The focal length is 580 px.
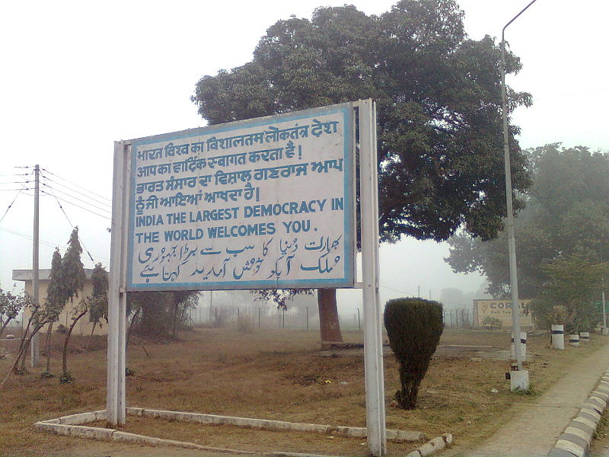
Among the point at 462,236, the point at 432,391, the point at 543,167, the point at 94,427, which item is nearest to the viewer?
the point at 94,427

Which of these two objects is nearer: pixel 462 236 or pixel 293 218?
pixel 293 218

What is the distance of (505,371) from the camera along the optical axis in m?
13.5

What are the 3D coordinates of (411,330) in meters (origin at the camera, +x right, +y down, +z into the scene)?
(1.50, 1.44, 8.11)

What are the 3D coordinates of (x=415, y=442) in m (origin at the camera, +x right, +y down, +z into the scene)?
(1.24, 2.40, 6.47)

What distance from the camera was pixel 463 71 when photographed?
18.0 meters

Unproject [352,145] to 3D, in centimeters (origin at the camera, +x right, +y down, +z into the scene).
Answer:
(55, -96, 669)

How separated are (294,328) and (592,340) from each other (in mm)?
21448

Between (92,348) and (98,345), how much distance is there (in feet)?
2.41

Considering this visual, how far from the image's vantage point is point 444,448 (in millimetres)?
6355

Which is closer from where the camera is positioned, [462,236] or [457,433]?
[457,433]

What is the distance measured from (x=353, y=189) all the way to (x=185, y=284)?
8.67 ft

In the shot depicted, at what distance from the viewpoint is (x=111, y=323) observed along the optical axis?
7.79 meters

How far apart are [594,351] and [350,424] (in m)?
17.6

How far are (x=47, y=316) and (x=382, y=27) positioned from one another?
1301cm

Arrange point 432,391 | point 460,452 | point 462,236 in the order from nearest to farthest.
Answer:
point 460,452
point 432,391
point 462,236

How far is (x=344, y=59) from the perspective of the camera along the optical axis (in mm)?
17641

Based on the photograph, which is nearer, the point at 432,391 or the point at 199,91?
the point at 432,391

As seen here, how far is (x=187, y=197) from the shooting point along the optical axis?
7.82 m

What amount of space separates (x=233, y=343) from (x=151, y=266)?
19210mm

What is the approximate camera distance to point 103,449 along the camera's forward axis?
6590mm

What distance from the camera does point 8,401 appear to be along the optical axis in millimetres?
10664

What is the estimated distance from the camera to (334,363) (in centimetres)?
1591
